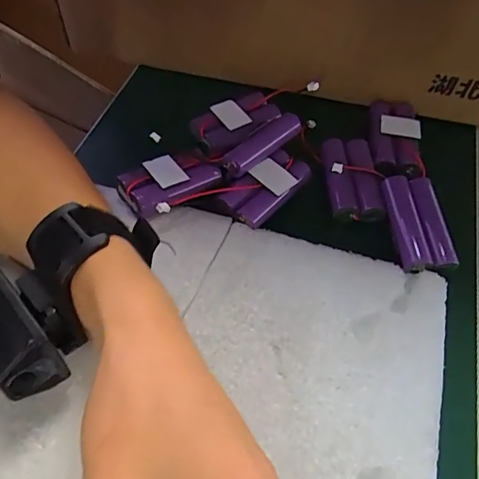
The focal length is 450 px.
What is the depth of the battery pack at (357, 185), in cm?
32.7
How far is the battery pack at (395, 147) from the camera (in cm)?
35.5
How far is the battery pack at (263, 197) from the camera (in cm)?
31.9
